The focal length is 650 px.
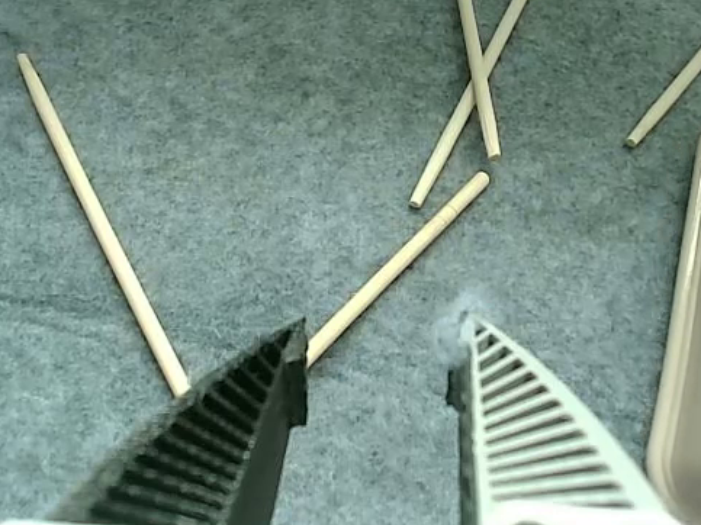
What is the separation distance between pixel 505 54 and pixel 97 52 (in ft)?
0.522

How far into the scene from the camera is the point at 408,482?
195mm

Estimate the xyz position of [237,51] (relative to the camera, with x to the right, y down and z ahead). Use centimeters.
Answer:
(-4.4, -8.2, 25.3)

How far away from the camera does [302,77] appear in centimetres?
24.9

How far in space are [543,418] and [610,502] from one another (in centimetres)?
1.8

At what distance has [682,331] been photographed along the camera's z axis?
0.208m

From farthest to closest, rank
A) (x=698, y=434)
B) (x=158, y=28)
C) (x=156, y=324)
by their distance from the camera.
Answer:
(x=158, y=28), (x=156, y=324), (x=698, y=434)

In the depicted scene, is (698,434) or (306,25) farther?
(306,25)

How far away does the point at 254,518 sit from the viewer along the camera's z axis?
0.097 metres

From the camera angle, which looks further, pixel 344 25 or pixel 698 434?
pixel 344 25

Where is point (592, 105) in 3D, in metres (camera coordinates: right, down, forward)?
(0.092, -0.060, 0.250)

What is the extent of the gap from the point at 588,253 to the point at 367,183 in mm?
80

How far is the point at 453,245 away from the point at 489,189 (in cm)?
2.7

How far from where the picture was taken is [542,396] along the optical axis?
0.102m

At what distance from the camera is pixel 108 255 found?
21.5 centimetres

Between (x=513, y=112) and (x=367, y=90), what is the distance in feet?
0.182

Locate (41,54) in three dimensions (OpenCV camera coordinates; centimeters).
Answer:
(-11.9, -8.0, 24.9)

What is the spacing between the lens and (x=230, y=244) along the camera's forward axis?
221 millimetres

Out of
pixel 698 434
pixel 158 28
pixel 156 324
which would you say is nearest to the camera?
pixel 698 434

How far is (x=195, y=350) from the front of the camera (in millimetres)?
207

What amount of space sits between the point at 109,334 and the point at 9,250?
0.047 metres

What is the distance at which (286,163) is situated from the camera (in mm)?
234

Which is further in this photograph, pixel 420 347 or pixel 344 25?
pixel 344 25
